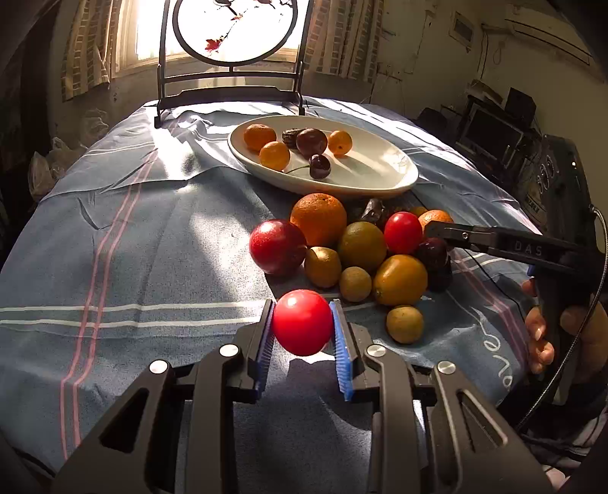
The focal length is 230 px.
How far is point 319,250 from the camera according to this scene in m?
0.157

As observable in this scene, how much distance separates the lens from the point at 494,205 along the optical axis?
341 mm

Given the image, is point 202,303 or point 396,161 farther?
point 396,161

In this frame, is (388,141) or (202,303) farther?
(388,141)

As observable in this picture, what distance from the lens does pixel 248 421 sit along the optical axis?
0.269 feet

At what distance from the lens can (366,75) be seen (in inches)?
36.77

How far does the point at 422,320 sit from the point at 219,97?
0.596 metres

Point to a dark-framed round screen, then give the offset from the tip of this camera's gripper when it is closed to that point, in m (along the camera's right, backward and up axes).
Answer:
(232, 57), offset (-0.164, -0.264, 0.488)

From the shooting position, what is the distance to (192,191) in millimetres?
225

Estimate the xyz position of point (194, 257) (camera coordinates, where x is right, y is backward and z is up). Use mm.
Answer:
(-82, -165, -6)

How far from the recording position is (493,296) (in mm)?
168

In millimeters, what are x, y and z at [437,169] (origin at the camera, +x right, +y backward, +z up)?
(279, -402, 164)

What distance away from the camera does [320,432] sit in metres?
0.083

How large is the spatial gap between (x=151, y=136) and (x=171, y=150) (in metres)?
0.107

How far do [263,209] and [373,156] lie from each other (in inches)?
9.09

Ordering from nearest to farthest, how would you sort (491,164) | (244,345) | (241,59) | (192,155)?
1. (244,345)
2. (192,155)
3. (241,59)
4. (491,164)

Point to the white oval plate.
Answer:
(342,186)

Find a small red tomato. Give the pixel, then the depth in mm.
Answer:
(303, 322), 98 mm

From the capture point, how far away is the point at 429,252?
15.5cm

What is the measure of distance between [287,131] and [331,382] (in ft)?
1.056
